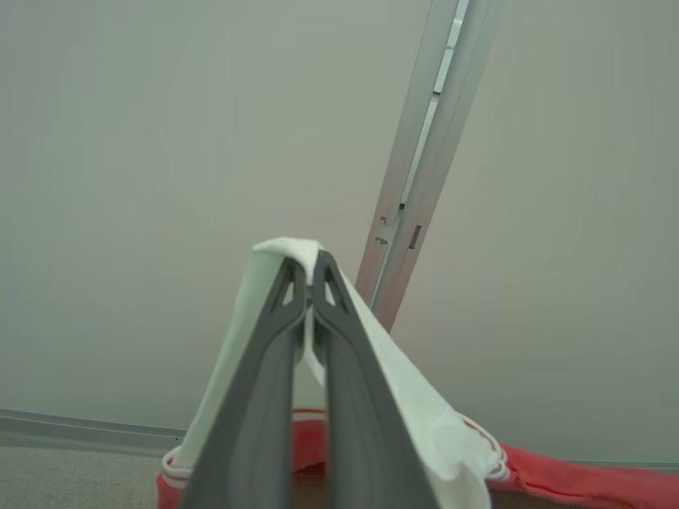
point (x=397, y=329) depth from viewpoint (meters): 0.539
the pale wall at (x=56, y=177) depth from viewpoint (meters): 0.393
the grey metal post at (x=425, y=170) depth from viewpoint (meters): 0.447
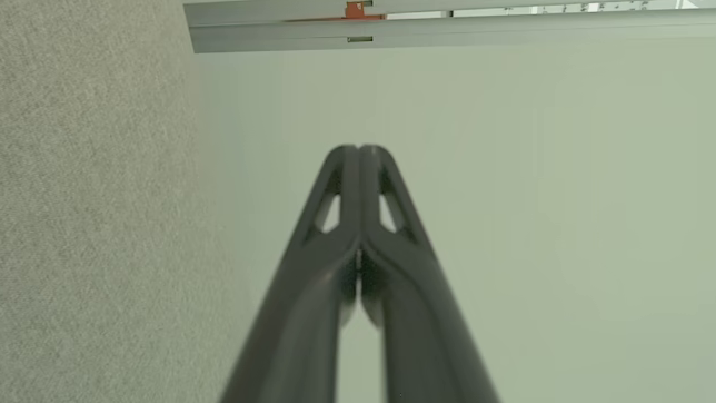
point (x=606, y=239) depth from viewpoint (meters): 0.913
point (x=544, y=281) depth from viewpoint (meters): 0.973
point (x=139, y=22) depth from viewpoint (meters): 0.305
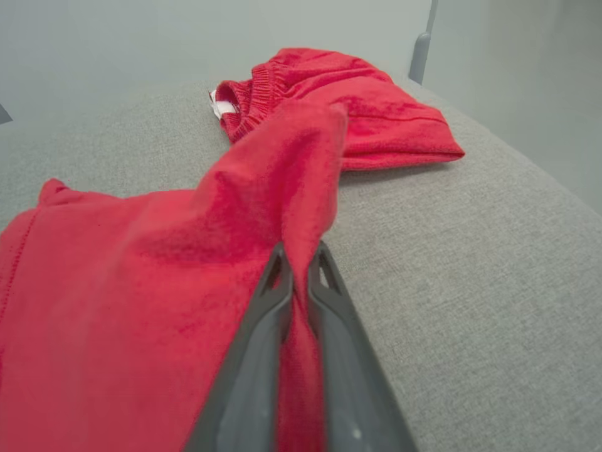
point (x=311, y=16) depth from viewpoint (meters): 0.652
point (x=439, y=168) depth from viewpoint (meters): 0.243
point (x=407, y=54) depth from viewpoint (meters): 0.793
